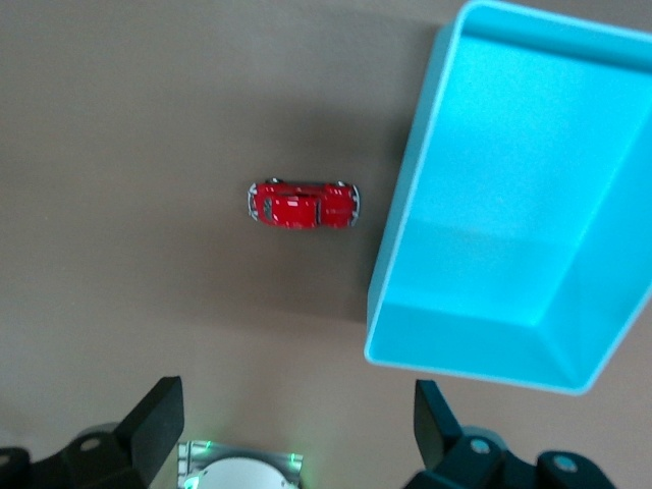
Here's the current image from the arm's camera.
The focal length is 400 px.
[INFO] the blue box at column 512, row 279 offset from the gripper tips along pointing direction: 29.3 centimetres
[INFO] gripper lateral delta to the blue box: Right by 22.9 centimetres
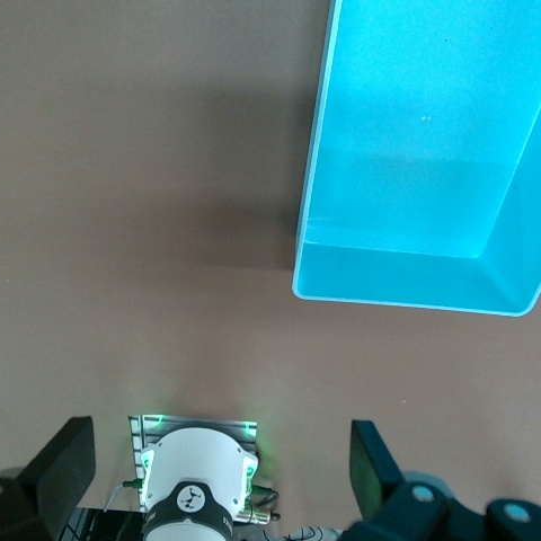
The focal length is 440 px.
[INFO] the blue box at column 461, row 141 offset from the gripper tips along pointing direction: 29.4 centimetres
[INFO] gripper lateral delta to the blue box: Right by 22.3 centimetres
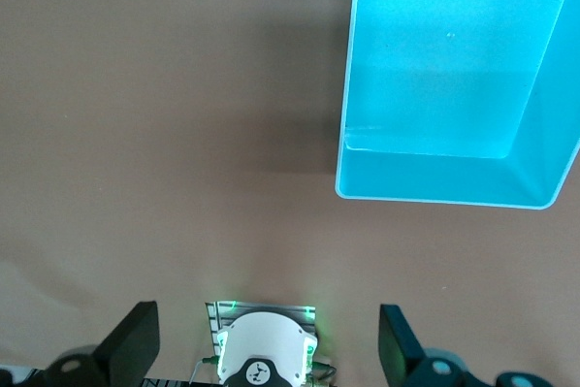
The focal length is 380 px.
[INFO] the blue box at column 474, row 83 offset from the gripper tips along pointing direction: 29.1 centimetres
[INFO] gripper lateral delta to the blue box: Right by 22.2 centimetres
